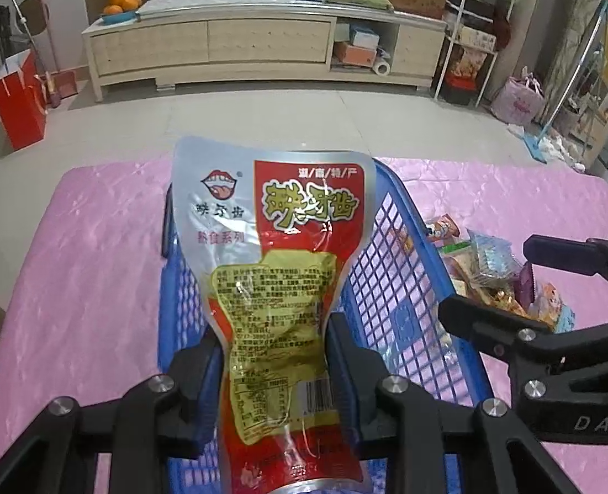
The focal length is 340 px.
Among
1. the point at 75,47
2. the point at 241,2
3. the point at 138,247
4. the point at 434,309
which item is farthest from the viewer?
the point at 75,47

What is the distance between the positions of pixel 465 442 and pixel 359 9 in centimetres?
161.1

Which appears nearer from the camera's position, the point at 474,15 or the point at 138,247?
the point at 138,247

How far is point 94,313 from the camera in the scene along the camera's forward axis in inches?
11.42

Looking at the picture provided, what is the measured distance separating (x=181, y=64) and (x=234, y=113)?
1.212 feet

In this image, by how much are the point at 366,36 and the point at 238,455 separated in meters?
1.67

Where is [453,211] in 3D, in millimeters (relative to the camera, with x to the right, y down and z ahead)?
(210, -48, 439)

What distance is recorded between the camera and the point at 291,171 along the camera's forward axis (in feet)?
0.43

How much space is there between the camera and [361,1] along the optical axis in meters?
1.22

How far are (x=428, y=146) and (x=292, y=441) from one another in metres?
1.41

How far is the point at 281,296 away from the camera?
117 mm

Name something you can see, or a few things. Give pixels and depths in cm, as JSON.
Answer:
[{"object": "long cabinet", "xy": [260, 43], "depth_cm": 129.1}, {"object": "blue basket", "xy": [403, 303], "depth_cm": 24.7}, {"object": "red bag", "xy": [17, 110], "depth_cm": 94.2}]

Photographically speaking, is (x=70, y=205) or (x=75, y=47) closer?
(x=70, y=205)

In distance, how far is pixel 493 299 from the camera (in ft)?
1.04

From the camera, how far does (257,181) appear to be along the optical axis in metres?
0.12

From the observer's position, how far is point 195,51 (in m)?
1.25

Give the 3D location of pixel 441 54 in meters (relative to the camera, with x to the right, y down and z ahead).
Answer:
(0.741, -0.983, 1.456)

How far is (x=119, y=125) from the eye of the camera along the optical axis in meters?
1.20
